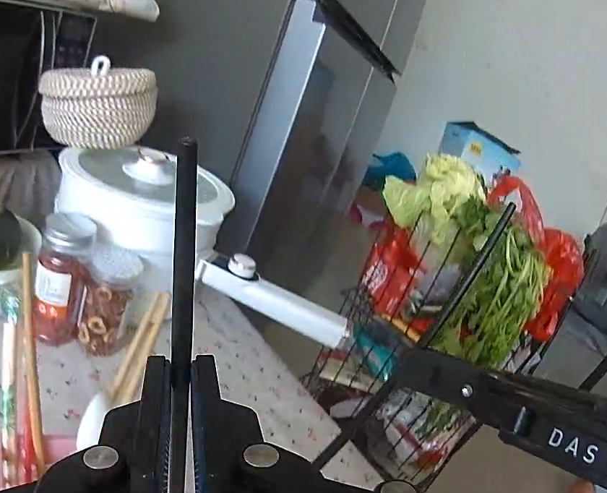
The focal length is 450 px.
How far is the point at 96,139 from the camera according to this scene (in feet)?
1.735

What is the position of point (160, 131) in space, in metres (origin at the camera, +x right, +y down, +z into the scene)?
(-0.275, -0.229, 0.822)

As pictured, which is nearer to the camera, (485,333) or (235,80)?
(485,333)

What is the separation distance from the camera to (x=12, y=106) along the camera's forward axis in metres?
0.549

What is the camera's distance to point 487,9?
8.822 feet

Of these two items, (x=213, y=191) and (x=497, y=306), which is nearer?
(x=497, y=306)

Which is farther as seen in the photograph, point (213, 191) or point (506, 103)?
point (506, 103)

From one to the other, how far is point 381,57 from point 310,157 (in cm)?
42.3

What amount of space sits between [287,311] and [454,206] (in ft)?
0.817

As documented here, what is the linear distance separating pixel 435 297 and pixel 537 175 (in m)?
2.674

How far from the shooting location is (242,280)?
557 mm

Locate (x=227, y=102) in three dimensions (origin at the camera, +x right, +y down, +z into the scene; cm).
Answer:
(-12.7, -26.0, 76.2)

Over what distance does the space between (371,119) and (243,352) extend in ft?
3.107

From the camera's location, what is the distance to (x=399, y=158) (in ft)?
9.149

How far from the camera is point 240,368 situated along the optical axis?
22.31 inches

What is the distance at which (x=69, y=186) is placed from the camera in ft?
1.525

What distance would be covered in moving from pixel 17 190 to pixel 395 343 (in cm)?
68.1

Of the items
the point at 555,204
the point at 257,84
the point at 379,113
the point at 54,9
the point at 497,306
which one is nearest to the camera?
the point at 497,306

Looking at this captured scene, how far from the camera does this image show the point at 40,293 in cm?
41.5

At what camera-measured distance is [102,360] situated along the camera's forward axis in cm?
46.5

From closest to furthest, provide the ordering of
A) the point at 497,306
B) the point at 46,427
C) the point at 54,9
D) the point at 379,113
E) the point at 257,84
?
the point at 46,427 < the point at 497,306 < the point at 54,9 < the point at 257,84 < the point at 379,113

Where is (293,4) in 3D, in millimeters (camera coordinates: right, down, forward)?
(5, -410, 683)

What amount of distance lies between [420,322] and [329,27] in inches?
19.22
